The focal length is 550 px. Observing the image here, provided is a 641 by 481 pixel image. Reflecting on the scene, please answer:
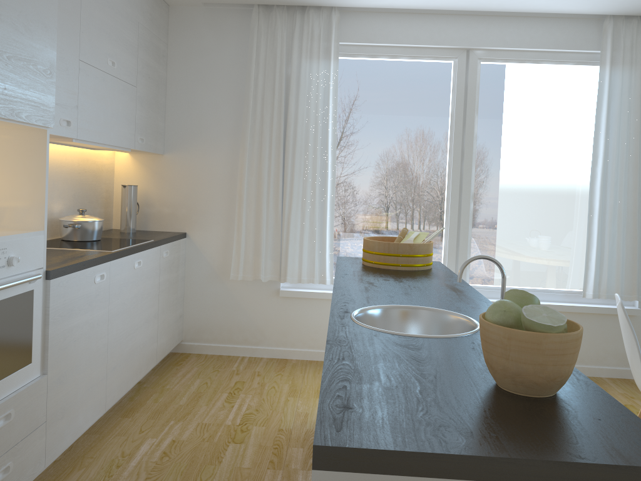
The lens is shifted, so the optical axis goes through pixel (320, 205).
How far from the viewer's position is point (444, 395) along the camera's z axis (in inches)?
43.5

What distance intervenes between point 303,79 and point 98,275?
2151mm

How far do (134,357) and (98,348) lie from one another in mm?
548

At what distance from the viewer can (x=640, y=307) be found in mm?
4200

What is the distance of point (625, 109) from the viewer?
408 cm

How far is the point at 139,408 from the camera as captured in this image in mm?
3278

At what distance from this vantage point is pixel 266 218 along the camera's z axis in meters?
4.23

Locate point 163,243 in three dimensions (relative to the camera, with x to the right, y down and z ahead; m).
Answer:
(-1.08, 0.26, 3.79)

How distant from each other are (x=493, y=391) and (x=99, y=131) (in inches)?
108

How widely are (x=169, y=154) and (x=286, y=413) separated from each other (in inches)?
85.5

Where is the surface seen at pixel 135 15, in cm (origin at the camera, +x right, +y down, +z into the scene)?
(-122, -125, 364)

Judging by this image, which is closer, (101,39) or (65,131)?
(65,131)

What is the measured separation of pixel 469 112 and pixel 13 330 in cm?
339

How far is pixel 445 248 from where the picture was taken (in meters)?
4.33

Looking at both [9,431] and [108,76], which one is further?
[108,76]

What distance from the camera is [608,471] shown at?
849mm

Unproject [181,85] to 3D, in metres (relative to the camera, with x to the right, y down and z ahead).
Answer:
(-1.08, -0.93, 4.31)

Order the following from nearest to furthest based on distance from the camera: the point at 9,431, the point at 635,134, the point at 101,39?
the point at 9,431 < the point at 101,39 < the point at 635,134

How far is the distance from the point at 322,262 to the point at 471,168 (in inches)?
53.6

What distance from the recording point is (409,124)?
433cm

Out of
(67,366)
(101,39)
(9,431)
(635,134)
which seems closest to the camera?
(9,431)

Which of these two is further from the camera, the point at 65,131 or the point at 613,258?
the point at 613,258

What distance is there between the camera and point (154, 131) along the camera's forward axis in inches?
161
